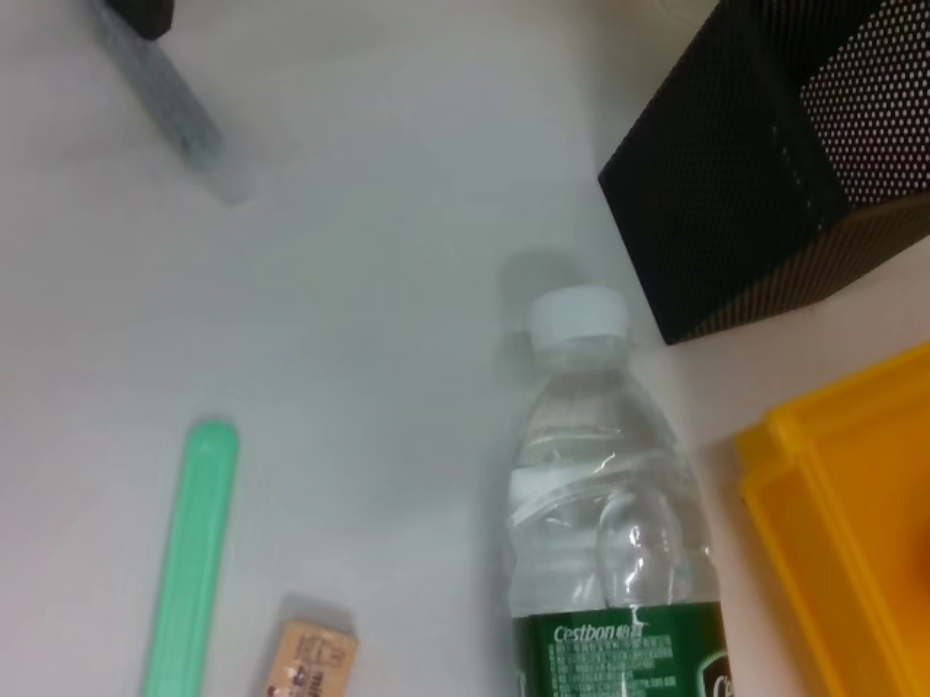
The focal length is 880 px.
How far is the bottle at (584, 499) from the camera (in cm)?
26.1
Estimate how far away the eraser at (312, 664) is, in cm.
25.1
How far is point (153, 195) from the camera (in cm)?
29.6
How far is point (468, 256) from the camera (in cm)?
31.2
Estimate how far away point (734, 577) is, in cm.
29.6
